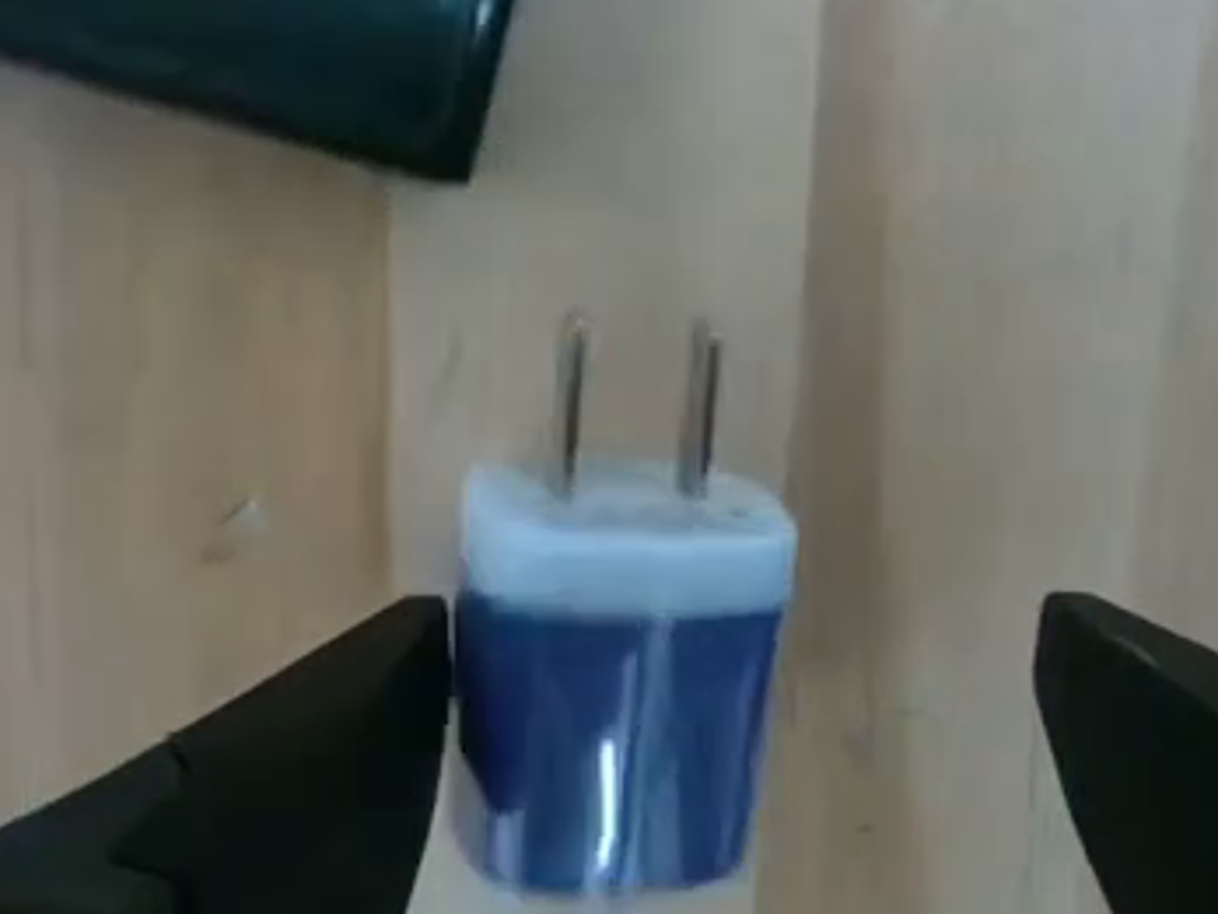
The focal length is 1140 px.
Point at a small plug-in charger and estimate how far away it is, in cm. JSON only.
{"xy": [624, 593], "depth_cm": 9.7}
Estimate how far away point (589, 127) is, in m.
0.11
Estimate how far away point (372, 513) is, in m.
0.12
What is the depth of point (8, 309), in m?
0.10
